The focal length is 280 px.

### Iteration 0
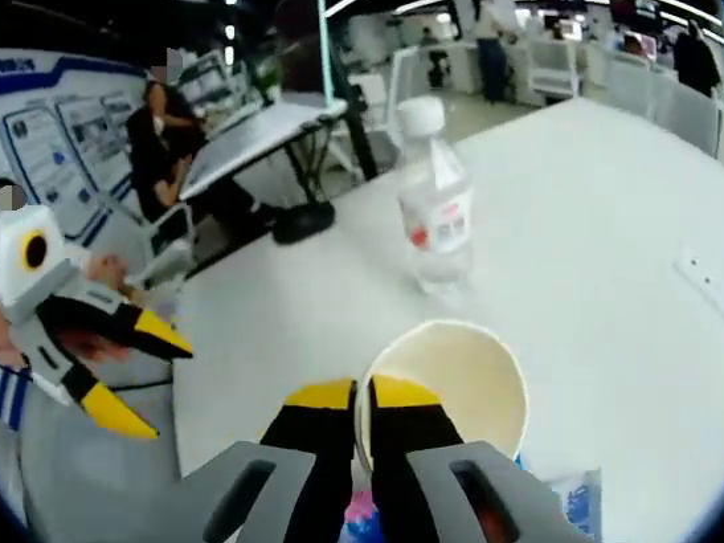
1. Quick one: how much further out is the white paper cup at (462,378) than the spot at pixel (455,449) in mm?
Around 56mm

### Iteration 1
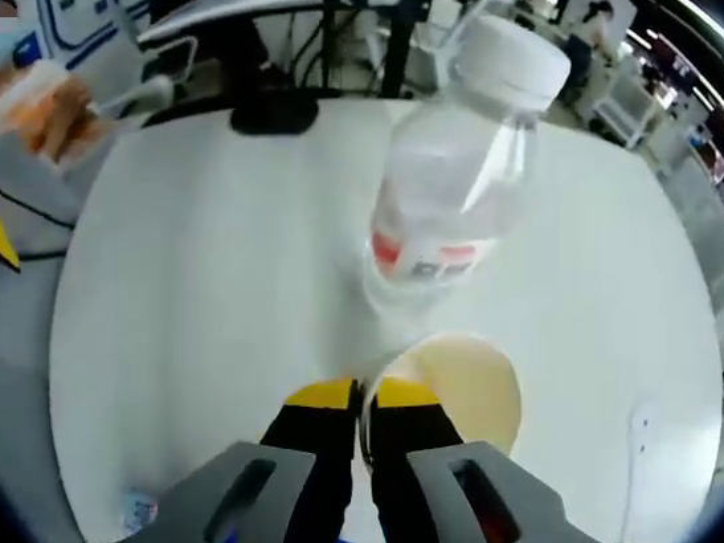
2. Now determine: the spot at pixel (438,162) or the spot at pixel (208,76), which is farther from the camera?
The spot at pixel (208,76)
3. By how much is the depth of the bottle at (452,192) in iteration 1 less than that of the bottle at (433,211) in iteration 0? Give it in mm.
107mm
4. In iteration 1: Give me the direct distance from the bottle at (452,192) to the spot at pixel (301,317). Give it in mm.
Around 133mm
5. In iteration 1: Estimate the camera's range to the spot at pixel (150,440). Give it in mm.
Around 126mm
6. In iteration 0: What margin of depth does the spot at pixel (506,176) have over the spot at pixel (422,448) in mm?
Around 309mm
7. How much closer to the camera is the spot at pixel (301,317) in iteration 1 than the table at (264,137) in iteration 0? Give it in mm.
153mm
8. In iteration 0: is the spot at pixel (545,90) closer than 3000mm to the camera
Yep
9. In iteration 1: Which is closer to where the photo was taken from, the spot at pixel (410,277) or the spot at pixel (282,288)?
The spot at pixel (410,277)
